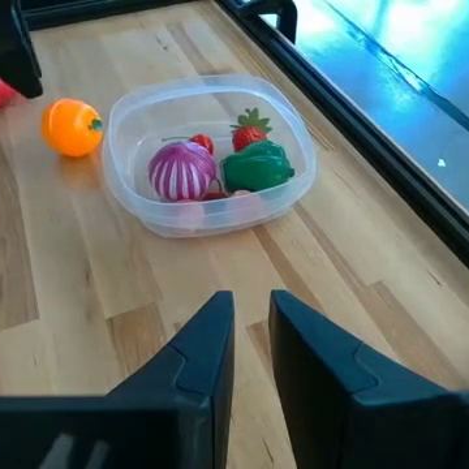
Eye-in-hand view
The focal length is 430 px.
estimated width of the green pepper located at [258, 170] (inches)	2
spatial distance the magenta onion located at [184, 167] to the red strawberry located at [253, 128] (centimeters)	8
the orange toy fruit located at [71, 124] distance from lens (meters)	0.38
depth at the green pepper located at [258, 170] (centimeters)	35
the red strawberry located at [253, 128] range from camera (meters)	0.38
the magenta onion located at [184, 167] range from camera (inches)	14
